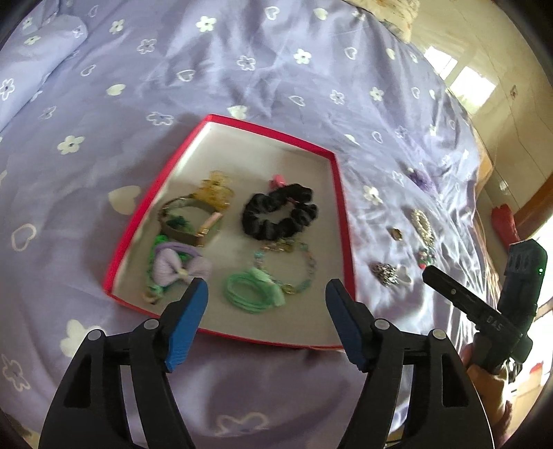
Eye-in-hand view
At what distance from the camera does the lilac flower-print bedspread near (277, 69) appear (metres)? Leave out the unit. 0.396
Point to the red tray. (340, 207)
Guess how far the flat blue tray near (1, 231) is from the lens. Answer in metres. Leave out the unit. not in this picture
